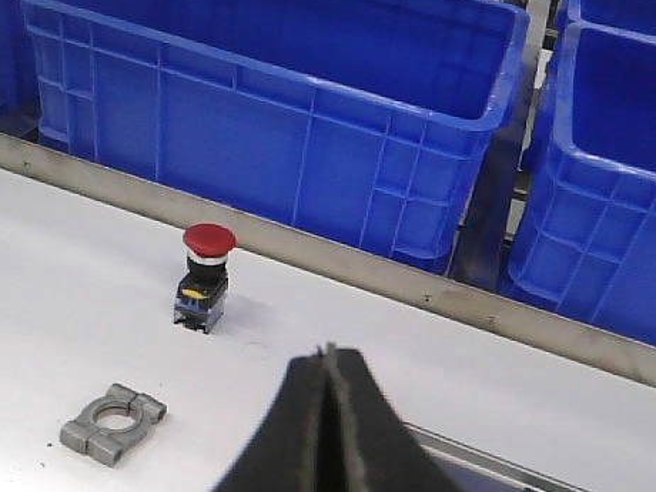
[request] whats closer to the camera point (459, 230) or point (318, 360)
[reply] Point (318, 360)
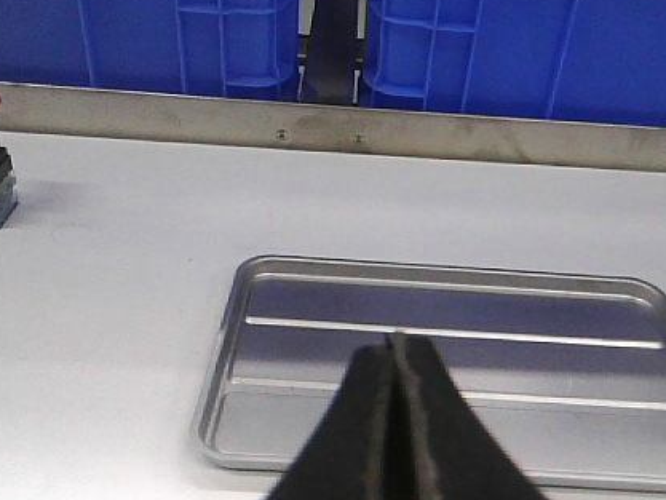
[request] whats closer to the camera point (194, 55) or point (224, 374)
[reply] Point (224, 374)
